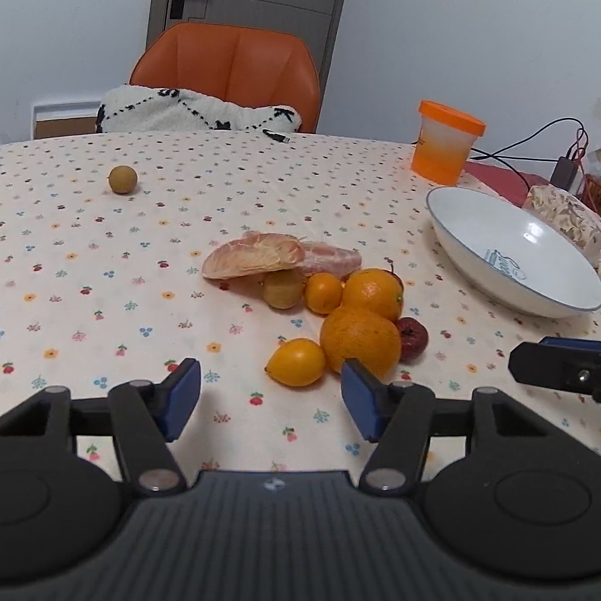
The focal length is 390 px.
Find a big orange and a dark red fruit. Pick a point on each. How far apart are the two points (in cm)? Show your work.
Big orange: at (373, 290), depth ≈ 21.4 cm
Dark red fruit: at (413, 334), depth ≈ 21.0 cm
Difference across the image ≈ 3.5 cm
Depth difference = 21.4 − 21.0 = 0.4 cm
Total distance = √(difference across the image² + depth difference²) = √(3.5² + 0.4²) = 3.5 cm
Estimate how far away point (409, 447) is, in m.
0.071
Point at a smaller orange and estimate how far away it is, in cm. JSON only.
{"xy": [324, 292], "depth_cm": 23.1}
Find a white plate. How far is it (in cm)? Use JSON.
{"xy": [515, 257], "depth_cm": 35.4}
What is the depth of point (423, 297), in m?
0.275
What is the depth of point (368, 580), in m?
0.038
